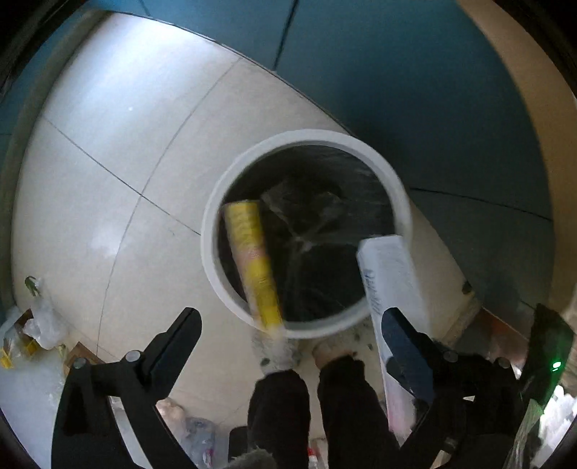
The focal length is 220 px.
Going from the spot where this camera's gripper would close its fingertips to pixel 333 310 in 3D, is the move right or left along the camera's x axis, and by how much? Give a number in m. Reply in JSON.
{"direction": "right", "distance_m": 0.065}

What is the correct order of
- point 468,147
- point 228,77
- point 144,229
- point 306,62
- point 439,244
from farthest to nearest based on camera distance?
1. point 439,244
2. point 144,229
3. point 228,77
4. point 306,62
5. point 468,147

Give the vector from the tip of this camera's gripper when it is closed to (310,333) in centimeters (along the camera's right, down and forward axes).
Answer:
(2.7, 8.6, 15.0)

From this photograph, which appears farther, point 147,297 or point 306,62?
point 147,297

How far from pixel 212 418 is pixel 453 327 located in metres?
1.106

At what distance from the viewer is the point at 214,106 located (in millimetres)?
367

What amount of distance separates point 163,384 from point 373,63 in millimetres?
303

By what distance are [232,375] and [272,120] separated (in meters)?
0.713

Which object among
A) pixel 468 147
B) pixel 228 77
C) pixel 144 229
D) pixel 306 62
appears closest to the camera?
pixel 468 147

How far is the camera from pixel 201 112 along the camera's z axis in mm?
368

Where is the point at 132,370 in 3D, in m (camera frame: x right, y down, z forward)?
(-0.056, 0.045, 0.053)

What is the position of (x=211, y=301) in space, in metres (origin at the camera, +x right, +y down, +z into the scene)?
(-0.195, 0.142, 0.508)

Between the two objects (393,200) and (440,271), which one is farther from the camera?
(440,271)

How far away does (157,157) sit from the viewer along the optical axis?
1.257ft

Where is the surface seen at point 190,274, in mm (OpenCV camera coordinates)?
(-235, 72, 479)

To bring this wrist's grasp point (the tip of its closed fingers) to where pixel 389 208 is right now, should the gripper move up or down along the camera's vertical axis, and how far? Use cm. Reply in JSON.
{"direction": "up", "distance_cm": 8.0}

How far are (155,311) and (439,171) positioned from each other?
27.51 inches

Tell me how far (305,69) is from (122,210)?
0.479 metres

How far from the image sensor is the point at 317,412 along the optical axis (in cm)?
67.4

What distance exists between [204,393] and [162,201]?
66.3 centimetres

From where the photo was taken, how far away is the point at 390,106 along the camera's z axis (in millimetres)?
226

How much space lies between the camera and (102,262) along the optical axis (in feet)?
1.402

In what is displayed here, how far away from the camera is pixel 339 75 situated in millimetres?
229

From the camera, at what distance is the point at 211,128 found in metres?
0.383

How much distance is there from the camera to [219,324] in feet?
1.744

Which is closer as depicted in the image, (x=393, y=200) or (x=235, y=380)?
(x=393, y=200)

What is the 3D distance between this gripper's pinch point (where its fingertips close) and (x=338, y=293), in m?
0.208
